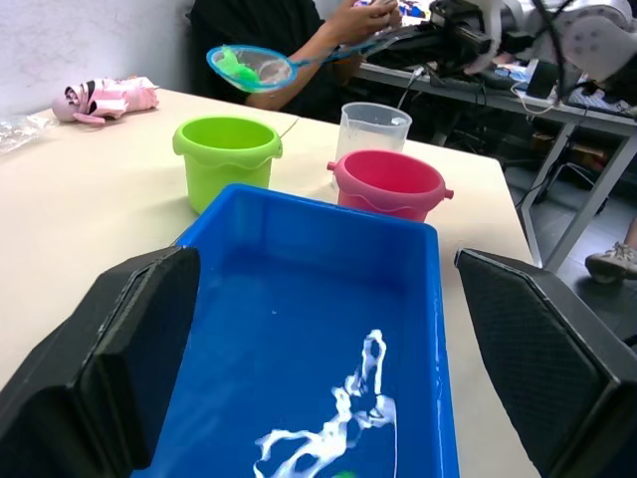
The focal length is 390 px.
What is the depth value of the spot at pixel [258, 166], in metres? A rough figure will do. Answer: 0.41 m
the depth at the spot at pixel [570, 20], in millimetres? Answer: 360 mm
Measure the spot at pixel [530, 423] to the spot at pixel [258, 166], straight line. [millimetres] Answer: 368 mm
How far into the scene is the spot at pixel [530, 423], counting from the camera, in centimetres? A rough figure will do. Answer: 7 cm
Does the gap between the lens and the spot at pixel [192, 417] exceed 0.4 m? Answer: no
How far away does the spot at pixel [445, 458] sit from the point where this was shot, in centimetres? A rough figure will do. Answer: 18 cm
